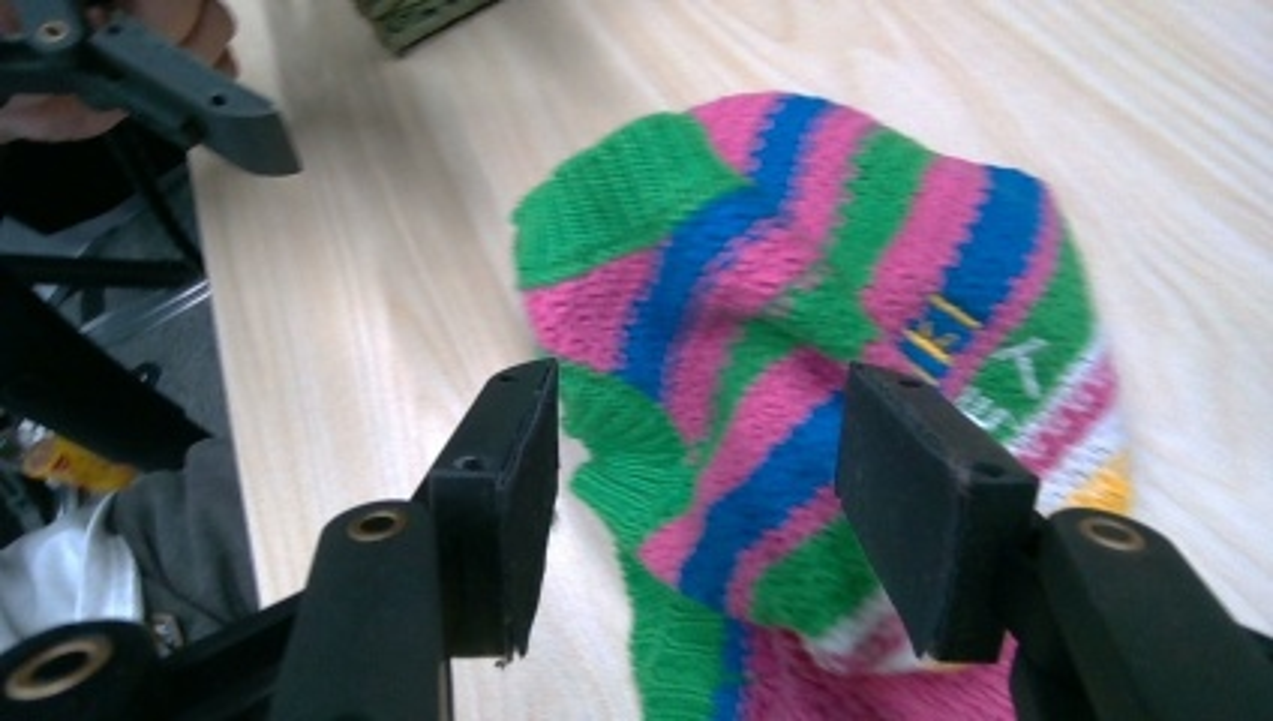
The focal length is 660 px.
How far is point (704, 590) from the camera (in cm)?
14.3
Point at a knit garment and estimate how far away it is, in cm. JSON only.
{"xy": [758, 247], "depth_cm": 13.8}
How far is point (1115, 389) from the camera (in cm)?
14.5
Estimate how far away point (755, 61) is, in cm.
23.1
